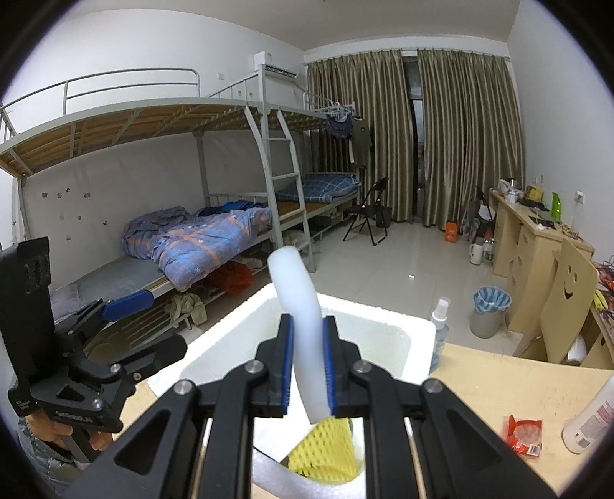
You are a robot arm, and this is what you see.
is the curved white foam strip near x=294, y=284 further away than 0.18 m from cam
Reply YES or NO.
NO
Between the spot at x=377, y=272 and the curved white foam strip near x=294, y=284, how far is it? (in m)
Between the curved white foam strip near x=294, y=284 and the spot at x=377, y=272, the distance is 2.04 m.
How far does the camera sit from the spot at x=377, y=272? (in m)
The distance from the camera to the spot at x=377, y=272 is 2.06 m.
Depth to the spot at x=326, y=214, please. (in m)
The distance between the lens and the spot at x=326, y=214 is 3.00 m.
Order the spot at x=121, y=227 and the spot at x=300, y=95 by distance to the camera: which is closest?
Comparing the spot at x=121, y=227 with the spot at x=300, y=95, the nearer to the camera is the spot at x=121, y=227.
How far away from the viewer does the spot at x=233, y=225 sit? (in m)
The z-distance from the camera to the spot at x=233, y=225 is 1.40 m.
